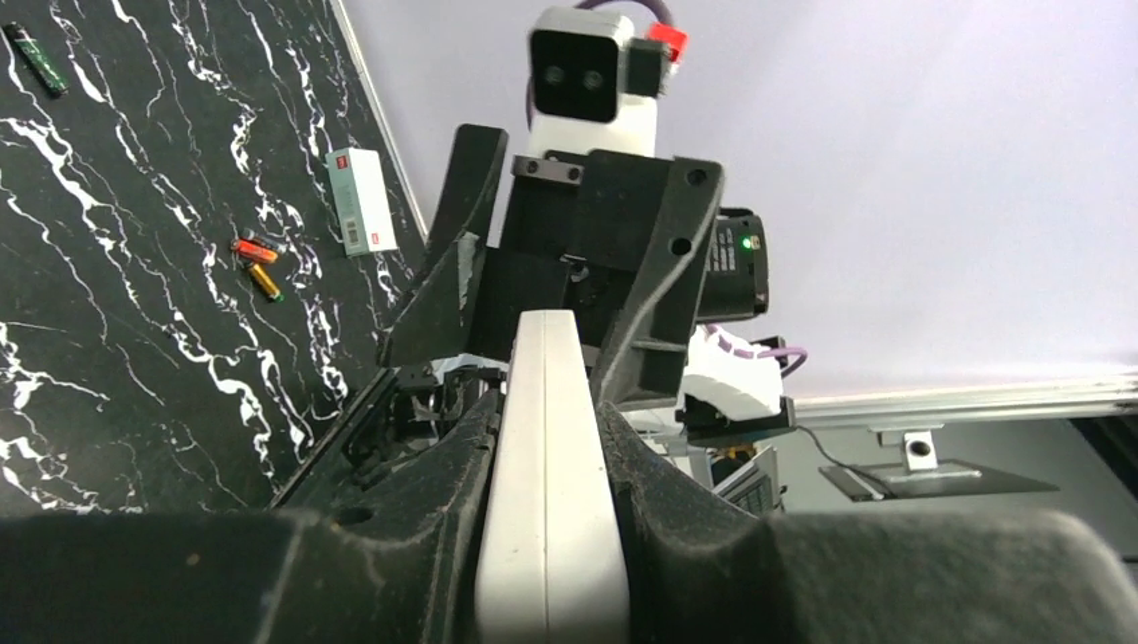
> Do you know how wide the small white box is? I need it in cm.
5.4
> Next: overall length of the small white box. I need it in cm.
11.2
